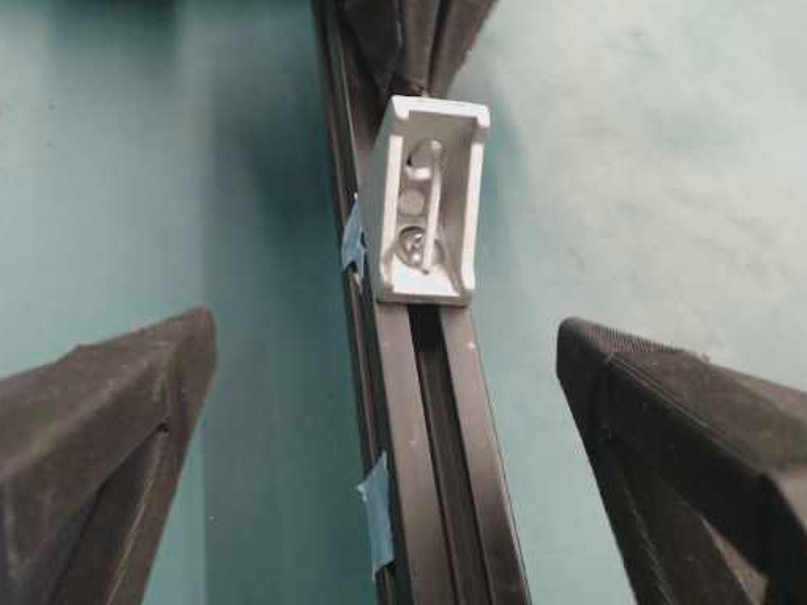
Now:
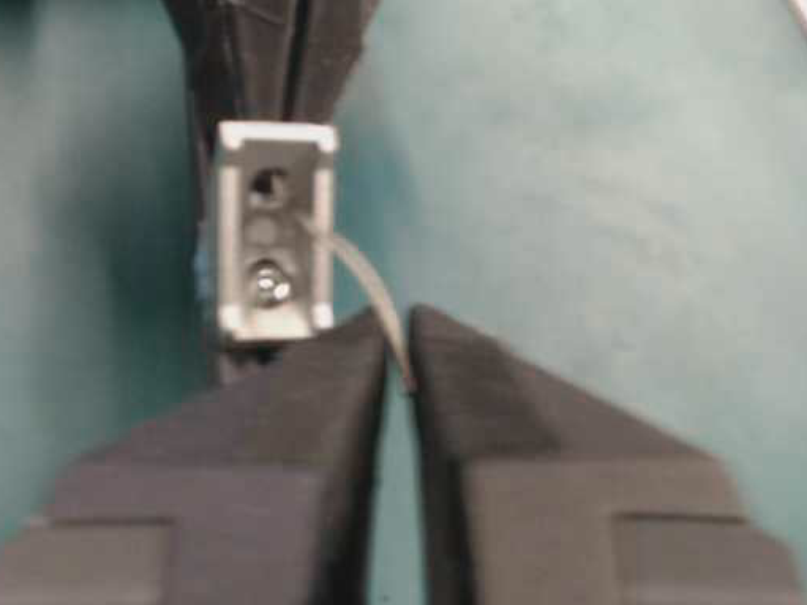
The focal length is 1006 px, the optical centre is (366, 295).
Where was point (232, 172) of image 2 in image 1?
[399, 141]
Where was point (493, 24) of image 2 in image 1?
[587, 51]
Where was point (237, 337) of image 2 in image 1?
[393, 290]
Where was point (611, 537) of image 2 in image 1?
on the gripper
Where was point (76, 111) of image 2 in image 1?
[214, 106]
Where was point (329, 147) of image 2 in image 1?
[485, 123]
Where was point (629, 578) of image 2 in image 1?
on the gripper
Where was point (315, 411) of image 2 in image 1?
on the gripper
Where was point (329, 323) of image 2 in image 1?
[473, 285]
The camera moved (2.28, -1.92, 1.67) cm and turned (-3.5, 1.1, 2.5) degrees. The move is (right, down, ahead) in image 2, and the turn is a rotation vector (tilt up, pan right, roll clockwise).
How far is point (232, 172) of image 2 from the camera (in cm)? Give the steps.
Same point in image 1: (399, 141)
Lens distortion: small
Without the rotation = (399, 141) rotated by (3.5, -1.1, -2.5) degrees = (372, 77)
Parallax in x = 372 − 232 = 140 px
Pixels from centre = 372 − 366 = 6 px
Depth = (focal length × move right − pixels from centre × move ahead) / parallax = (1006 × 2.28 − 6 × 1.67) / 140 = (2293.68 − 10.02) / 140 = 2283.66 / 140 = 16.3 cm
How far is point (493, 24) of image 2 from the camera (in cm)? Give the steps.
Same point in image 1: (587, 51)
Lens distortion: small
Without the rotation = (587, 51) rotated by (3.5, -1.1, -2.5) degrees = (558, -23)
Parallax in x = 558 − 493 = 65 px
Pixels from centre = 558 − 366 = 192 px
Depth = (focal length × move right − pixels from centre × move ahead) / parallax = (1006 × 2.28 − 192 × 1.67) / 65 = (2293.68 − 320.64) / 65 = 1973.04 / 65 = 30.4 cm
